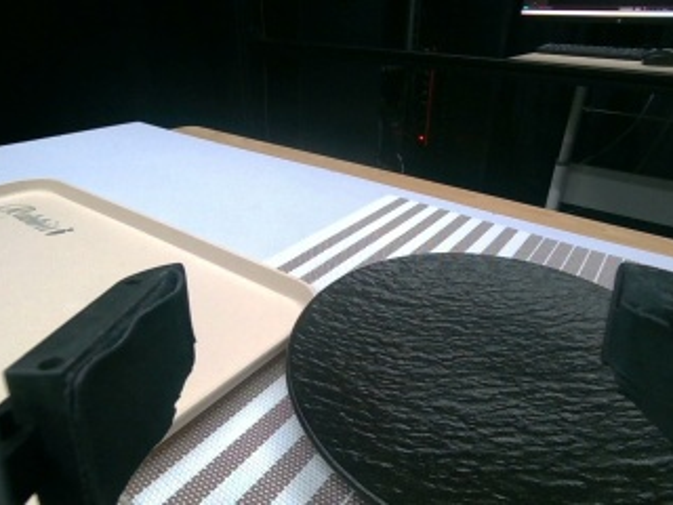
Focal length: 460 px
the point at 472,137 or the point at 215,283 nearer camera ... point at 215,283
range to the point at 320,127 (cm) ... 158
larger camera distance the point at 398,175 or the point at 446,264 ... point at 398,175
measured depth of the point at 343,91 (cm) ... 156
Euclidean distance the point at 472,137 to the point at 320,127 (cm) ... 63
